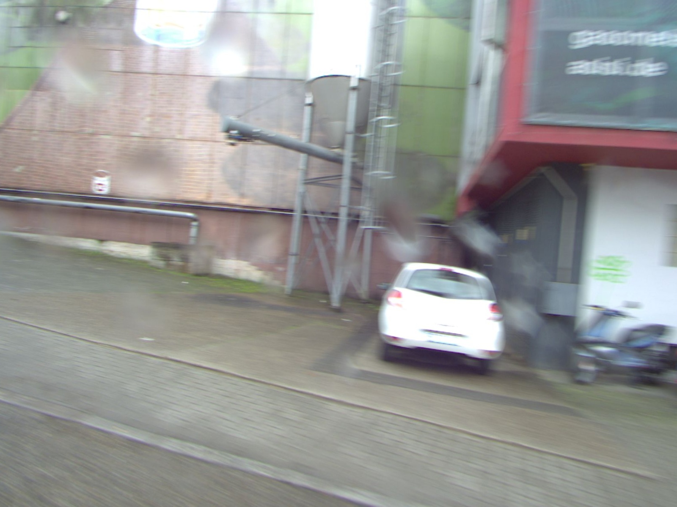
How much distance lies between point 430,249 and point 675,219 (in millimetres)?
8073

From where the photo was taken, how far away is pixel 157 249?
14812 millimetres

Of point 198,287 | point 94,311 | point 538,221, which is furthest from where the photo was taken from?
point 198,287

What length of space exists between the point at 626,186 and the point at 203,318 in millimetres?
7900

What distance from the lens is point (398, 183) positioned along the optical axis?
48.4ft

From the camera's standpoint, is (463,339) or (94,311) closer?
(463,339)

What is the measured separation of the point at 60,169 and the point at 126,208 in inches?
132

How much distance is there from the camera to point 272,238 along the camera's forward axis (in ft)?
50.2

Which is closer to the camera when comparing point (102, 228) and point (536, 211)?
point (536, 211)

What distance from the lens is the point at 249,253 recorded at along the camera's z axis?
15489 millimetres

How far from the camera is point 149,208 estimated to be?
1625 cm

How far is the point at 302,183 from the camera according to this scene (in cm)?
1328

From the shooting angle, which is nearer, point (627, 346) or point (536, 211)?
point (627, 346)

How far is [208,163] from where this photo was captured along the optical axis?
16.1 meters

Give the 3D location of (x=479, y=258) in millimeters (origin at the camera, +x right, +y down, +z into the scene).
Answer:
(4821, 168, 13920)

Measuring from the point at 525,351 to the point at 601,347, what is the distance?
1.71 m

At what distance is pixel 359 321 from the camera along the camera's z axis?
10.6 meters

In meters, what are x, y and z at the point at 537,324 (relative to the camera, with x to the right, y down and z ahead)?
(3.32, 1.14, 6.72)

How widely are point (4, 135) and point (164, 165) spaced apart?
701 centimetres

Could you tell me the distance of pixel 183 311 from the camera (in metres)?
8.94

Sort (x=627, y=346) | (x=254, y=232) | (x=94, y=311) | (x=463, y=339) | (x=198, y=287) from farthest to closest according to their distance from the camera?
(x=254, y=232) > (x=198, y=287) > (x=94, y=311) > (x=627, y=346) > (x=463, y=339)

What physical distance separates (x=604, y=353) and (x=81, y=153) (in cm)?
1858

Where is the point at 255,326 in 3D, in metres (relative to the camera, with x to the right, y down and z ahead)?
(-1.58, 1.36, 8.14)
